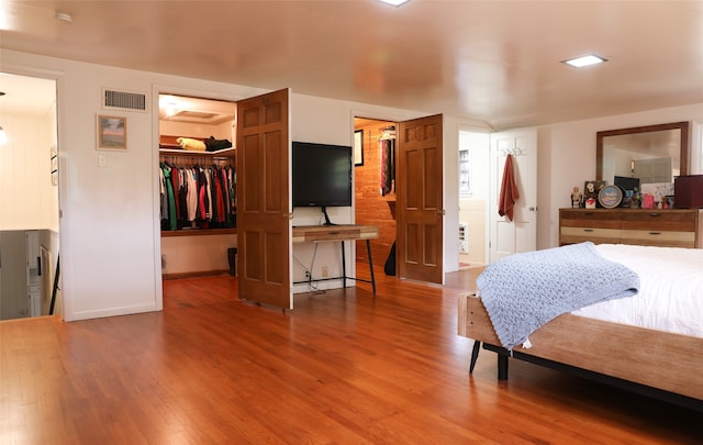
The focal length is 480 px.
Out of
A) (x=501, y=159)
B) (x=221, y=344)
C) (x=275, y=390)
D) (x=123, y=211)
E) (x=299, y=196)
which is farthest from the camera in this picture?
(x=501, y=159)

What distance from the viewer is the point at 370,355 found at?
317cm

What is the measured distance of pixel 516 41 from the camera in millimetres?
3602

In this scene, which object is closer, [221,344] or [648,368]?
[648,368]

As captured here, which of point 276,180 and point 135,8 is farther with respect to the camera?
point 276,180

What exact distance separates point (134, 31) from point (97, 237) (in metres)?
1.87

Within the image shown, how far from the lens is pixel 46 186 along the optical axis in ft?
22.0

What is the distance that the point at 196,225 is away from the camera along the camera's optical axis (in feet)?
22.8

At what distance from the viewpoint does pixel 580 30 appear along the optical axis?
3.40 meters

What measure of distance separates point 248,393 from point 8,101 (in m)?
5.05

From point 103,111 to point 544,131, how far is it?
584cm

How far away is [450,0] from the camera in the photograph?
287 centimetres

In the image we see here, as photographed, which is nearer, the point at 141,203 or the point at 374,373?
the point at 374,373

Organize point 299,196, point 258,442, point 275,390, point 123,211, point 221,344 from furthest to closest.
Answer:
1. point 299,196
2. point 123,211
3. point 221,344
4. point 275,390
5. point 258,442

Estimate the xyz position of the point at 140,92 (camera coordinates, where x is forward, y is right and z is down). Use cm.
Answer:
(441, -194, -119)

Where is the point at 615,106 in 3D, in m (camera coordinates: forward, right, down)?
(5.98, 3.28, -1.44)

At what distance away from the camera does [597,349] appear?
2199 mm

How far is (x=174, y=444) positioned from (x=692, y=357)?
2.14m

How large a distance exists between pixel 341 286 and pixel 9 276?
4513mm

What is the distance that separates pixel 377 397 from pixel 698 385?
1.39 metres

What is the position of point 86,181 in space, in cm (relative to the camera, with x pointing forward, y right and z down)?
(419, -230, -35)

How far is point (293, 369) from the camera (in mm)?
2908

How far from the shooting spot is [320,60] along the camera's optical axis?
4.06 metres
